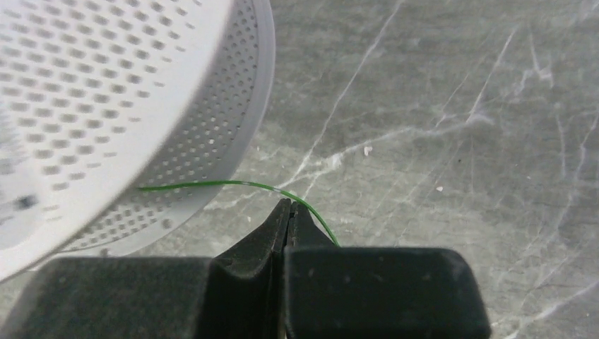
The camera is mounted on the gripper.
Is the perforated flange at (x=107, y=60) leftward or rightward of the gripper?
Answer:
The answer is left.
